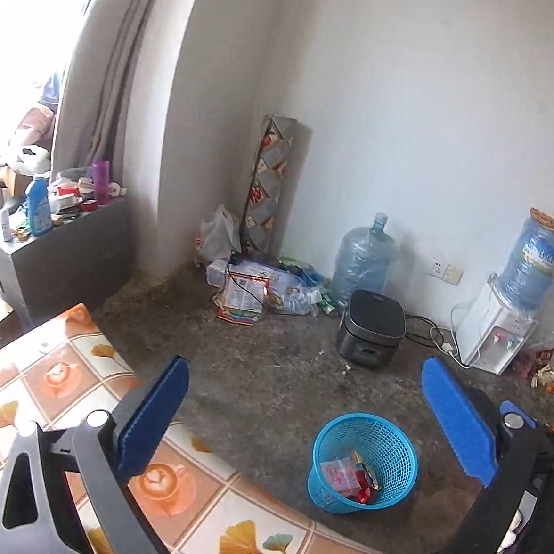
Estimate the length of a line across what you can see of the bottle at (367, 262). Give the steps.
True span ≈ 24.3 cm
Edge pixels: (338, 254), (389, 268)
Span in pixels = √((389 - 338)² + (268 - 254)²) = 53 px
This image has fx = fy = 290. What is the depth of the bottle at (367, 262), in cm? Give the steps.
Distance = focal length × true span / span in pixels = 290 × 24.3 / 53 = 133.0 cm
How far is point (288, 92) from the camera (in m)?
1.250
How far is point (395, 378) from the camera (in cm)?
107.7
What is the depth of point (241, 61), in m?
1.071
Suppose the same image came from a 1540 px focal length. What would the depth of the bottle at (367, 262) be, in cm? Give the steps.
Distance = focal length × true span / span in pixels = 1540 × 24.3 / 53 = 706.1 cm
